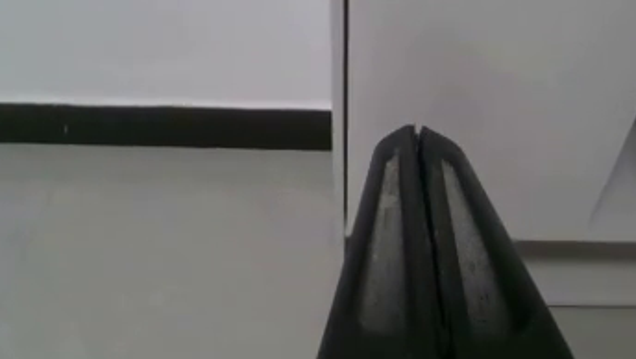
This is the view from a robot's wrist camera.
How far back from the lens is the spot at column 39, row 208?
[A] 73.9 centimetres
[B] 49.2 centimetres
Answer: [A] 73.9 centimetres
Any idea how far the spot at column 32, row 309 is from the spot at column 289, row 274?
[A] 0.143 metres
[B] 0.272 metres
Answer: [B] 0.272 metres
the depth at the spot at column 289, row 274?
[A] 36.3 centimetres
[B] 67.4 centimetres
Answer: [B] 67.4 centimetres
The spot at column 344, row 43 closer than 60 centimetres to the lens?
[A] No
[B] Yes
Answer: [B] Yes
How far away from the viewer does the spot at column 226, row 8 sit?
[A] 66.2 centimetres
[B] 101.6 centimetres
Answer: [A] 66.2 centimetres
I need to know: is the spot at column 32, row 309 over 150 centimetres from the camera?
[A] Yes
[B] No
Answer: [B] No
